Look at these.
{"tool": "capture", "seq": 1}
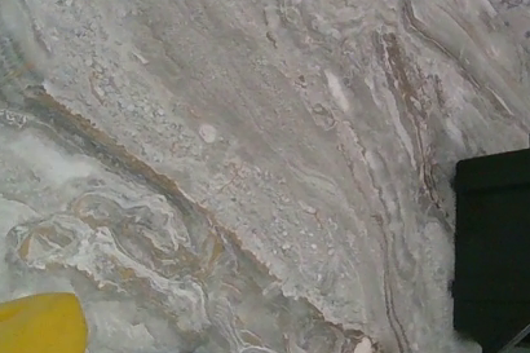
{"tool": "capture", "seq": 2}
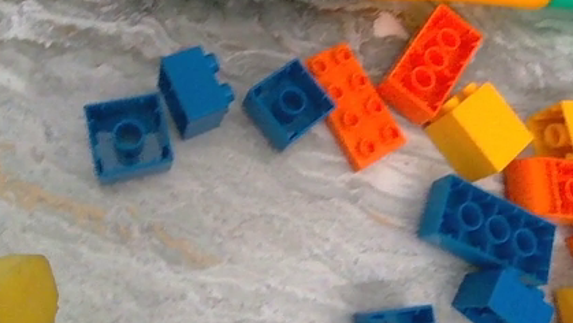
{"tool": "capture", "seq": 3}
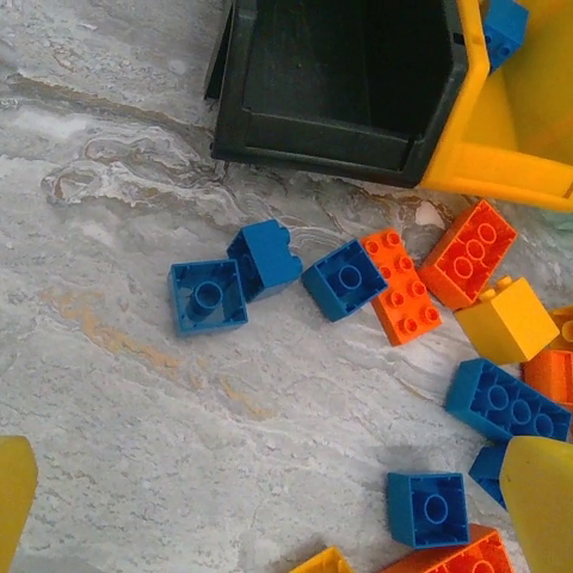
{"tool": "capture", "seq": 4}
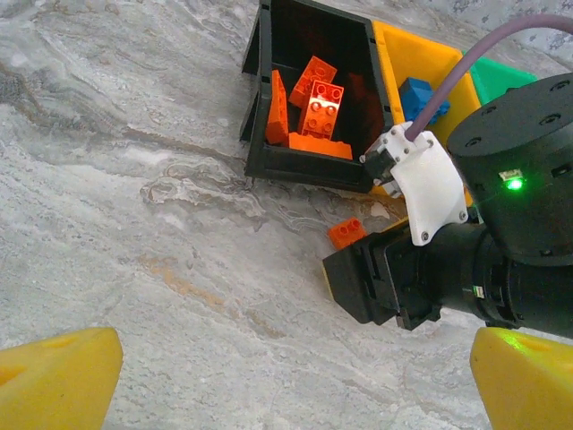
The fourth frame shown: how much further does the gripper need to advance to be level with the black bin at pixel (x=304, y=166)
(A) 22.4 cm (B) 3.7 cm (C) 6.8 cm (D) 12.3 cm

A

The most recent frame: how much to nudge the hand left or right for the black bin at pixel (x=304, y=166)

right 0.8 cm

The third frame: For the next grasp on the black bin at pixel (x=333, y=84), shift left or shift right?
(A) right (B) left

A

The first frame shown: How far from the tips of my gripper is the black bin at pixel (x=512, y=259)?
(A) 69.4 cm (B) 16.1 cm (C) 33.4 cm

C

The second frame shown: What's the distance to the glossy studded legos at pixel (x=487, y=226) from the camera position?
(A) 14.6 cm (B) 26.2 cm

B

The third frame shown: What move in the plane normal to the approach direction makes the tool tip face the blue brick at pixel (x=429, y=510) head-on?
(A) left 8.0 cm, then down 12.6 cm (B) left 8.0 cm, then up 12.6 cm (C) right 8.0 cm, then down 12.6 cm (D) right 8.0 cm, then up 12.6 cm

C

